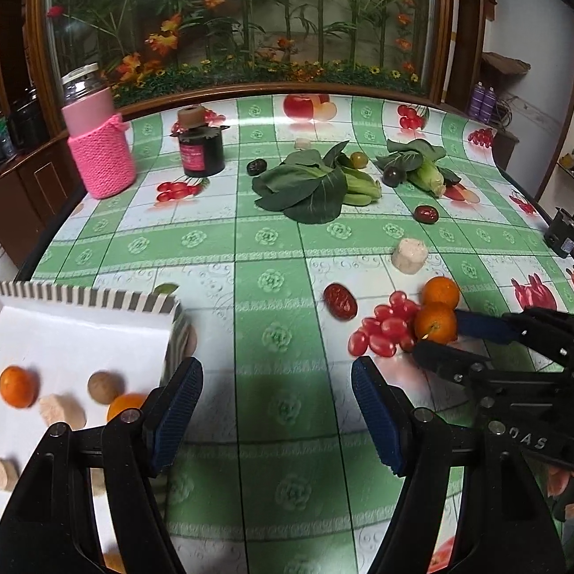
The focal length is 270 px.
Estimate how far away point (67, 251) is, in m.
0.237
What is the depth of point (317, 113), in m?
0.385
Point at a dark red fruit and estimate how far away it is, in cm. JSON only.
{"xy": [342, 303], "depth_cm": 18.0}
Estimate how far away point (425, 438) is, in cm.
6.2
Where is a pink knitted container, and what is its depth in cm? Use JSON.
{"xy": [102, 154], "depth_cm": 25.2}
